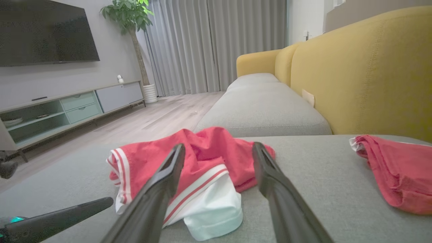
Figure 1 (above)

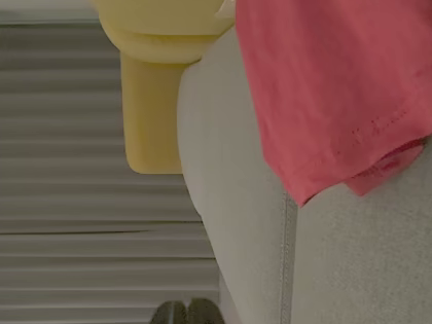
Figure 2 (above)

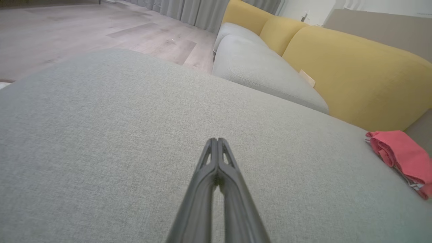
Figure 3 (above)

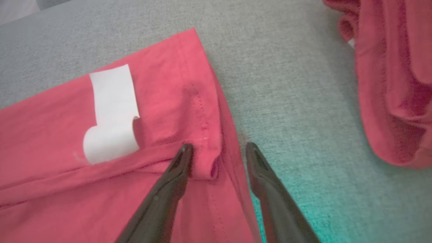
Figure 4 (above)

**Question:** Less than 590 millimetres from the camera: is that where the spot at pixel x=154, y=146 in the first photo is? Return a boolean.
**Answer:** True

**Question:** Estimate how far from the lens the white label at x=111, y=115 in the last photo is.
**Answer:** 100 millimetres.

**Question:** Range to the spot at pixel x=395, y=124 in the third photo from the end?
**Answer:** 206 millimetres.

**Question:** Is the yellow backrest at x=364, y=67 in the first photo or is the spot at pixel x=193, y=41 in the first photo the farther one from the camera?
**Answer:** The spot at pixel x=193, y=41 in the first photo.

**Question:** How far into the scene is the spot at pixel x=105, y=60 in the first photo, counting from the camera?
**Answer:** 2755 millimetres.

